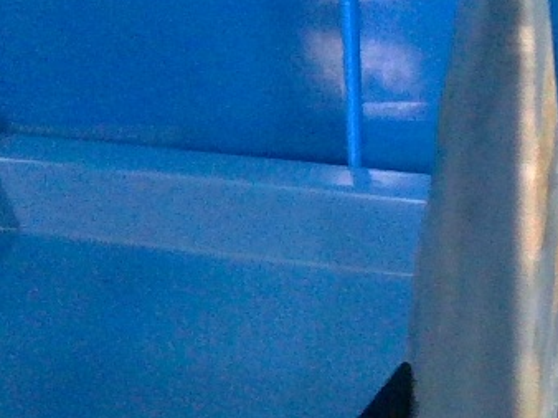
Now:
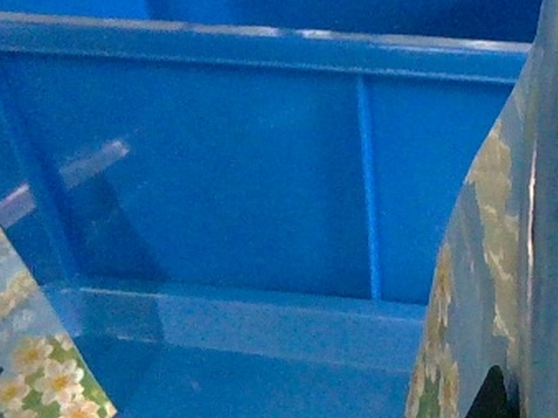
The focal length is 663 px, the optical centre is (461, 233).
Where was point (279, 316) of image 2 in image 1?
[200, 192]
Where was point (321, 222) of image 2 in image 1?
[259, 35]
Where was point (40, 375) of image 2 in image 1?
out of view
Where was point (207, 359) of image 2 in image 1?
[90, 257]
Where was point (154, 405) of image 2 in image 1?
[3, 338]
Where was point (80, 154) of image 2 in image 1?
out of view
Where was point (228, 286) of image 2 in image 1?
[113, 143]
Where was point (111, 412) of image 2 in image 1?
out of view
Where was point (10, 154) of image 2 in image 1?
out of view
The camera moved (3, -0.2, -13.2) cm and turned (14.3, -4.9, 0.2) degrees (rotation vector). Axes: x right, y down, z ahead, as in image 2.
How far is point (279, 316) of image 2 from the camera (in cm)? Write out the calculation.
In image 1: (200, 192)
Lens distortion: small
With the camera's turn undone = (200, 192) rotated by (-14.3, 4.9, -0.2) degrees = (260, 359)
Shift in y = 359 − 316 = 43 px
Pixels from centre = 359 − 233 = 126 px
Depth = (focal length × move down − pixels from centre × move ahead) ÷ shift = (663 × (-0.2) − 126 × (-13.2)) ÷ 43 = (-132.6 − (-1663.2)) ÷ 43 = 1530.6 ÷ 43 = 35.6 cm
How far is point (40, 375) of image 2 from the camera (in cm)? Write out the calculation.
In image 1: out of view, so can't triangulate
Depth by eye ≈ 29.5 cm
